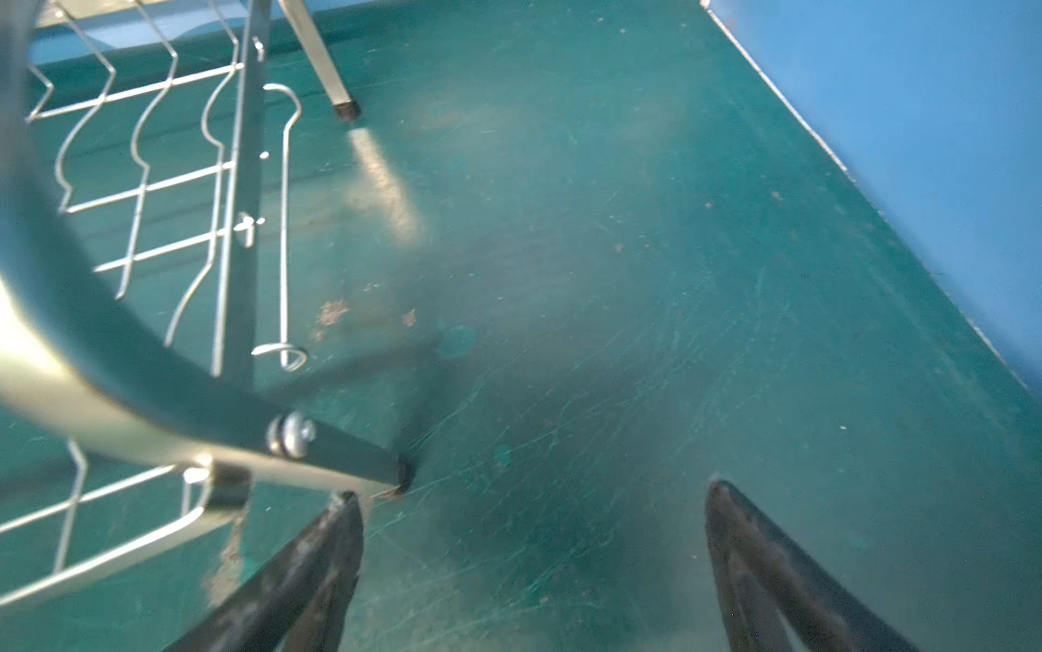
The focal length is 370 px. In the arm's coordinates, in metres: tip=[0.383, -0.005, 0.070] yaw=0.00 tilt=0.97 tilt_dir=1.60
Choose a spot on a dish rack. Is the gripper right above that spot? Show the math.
Dish rack: pixel (95, 376)
Going straight down, the gripper lands at: (526, 511)
Gap right in the image ≈ -0.052 m
Gap up in the image ≈ 0.013 m
Image right, in the arm's axes = (cos(yaw), sin(yaw)) = (cos(0.00), sin(0.00)) = (1.000, 0.000)
Image up, in the arm's axes = (-sin(yaw), cos(yaw)) = (0.000, 1.000)
Move = gap right × image right + gap up × image up = -0.052 × (1.000, 0.000) + 0.013 × (0.000, 1.000) = (-0.052, 0.013) m
New position = tip + move = (0.383, -0.005) + (-0.052, 0.013) = (0.331, 0.008) m
Distance to move = √((-0.052)² + 0.013²) = 0.054 m
Lined up (within 0.02 m)? 0.054 ≥ 0.02, so no
